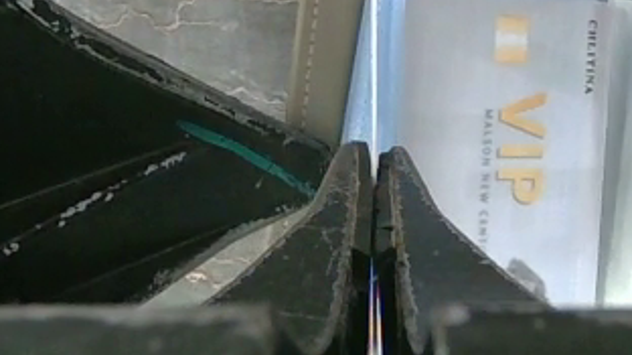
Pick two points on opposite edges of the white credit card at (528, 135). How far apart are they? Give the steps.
Real size ≈ 4.6 cm
Edges: (397, 130), (604, 139)
Size in the image = √((604 - 397)² + (139 - 130)²) = 207 px
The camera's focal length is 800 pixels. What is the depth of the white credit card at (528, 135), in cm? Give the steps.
Depth = focal length · real size / size in the image = 800 · 4.6 / 207 = 17.8 cm
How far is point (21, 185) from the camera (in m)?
0.140
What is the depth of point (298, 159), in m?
0.179
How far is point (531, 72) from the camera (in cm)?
16.8
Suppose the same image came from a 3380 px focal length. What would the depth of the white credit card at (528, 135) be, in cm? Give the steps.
Depth = focal length · real size / size in the image = 3380 · 4.6 / 207 = 75.1 cm
